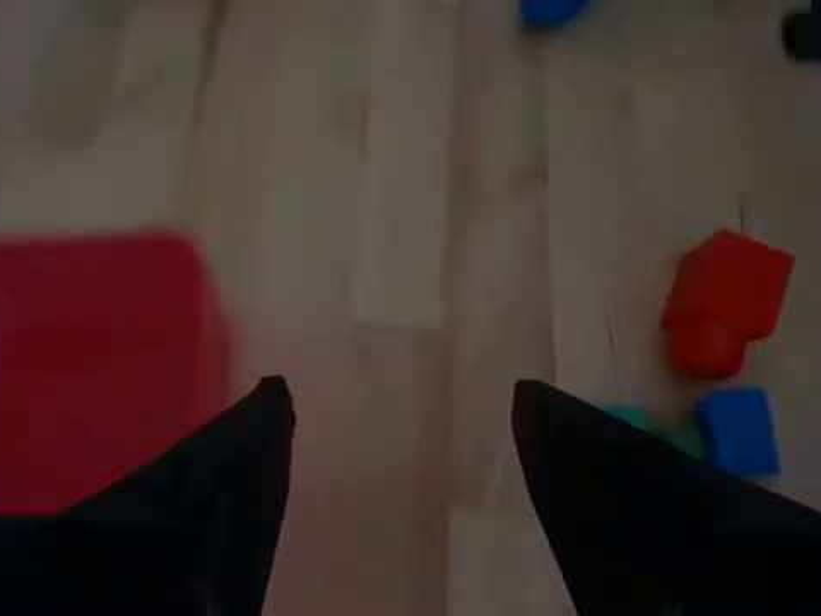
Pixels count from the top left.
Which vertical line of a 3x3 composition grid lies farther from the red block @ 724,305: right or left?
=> Left.
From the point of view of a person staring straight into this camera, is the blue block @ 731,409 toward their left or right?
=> Left.
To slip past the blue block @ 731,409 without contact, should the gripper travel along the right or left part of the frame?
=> Left.
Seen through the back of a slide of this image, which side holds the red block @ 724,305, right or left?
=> Left.
